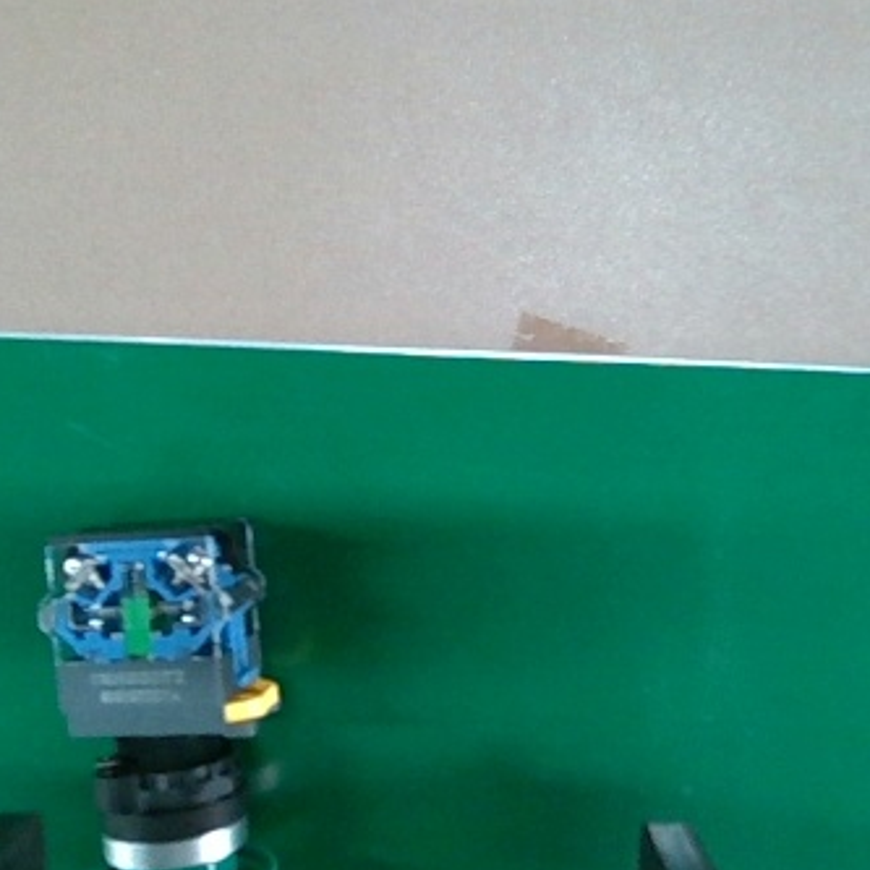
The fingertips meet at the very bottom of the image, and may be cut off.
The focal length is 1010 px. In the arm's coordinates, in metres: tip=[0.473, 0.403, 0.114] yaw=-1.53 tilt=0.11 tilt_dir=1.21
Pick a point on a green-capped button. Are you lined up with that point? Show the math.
Green-capped button: at (155, 722)
Going straight down, the gripper lands at: (388, 744)
Error right in the picture ≈ -0.040 m
Error up in the picture ≈ 0.014 m
Picture right, in the arm's axes = (cos(yaw), sin(yaw)) = (cos(-1.53), sin(-1.53)) = (0.041, -0.999)
Picture up, in the arm's axes = (-sin(yaw), cos(yaw)) = (0.999, 0.041)
Move = error right × picture right + error up × picture up = -0.040 × (0.041, -0.999) + 0.014 × (0.999, 0.041) = (0.012, 0.041) m
Target = tip + move = (0.473, 0.403) + (0.012, 0.041) = (0.485, 0.444) m
Distance to move = √(0.012² + 0.041²) = 0.043 m
Lined up (within 0.02 m)? 0.043 ≥ 0.02, so no
